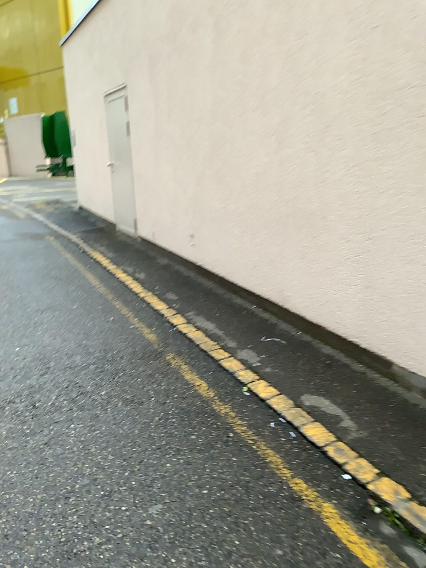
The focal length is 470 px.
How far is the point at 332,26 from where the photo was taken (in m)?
2.82

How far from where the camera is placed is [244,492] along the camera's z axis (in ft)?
6.57

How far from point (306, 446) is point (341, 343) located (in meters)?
1.06

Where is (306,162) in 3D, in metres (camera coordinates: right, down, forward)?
(0.64, -0.79, 3.22)

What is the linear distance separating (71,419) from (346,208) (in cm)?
203

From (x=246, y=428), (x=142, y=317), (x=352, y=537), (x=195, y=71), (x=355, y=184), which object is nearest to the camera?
(x=352, y=537)

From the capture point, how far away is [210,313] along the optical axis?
13.2 feet

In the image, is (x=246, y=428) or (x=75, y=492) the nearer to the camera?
(x=75, y=492)

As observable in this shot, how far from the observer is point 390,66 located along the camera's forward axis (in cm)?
249

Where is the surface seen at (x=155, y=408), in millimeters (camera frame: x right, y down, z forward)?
(-318, 731, 2639)

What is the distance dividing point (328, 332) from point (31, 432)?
78.5 inches

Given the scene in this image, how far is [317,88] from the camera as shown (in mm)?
3016

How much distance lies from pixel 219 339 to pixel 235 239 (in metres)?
1.11

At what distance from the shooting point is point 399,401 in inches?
101

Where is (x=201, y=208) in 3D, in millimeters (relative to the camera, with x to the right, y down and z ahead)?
(-103, -702, 4781)

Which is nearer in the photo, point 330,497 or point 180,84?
point 330,497

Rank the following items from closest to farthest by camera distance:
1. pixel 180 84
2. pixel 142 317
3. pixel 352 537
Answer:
pixel 352 537
pixel 142 317
pixel 180 84

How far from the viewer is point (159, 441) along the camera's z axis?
2.34m

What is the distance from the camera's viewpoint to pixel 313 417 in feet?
8.18

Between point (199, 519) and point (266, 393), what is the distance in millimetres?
1027

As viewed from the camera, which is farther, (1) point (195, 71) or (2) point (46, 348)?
(1) point (195, 71)

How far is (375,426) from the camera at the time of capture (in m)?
2.38

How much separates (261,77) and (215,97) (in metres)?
0.79
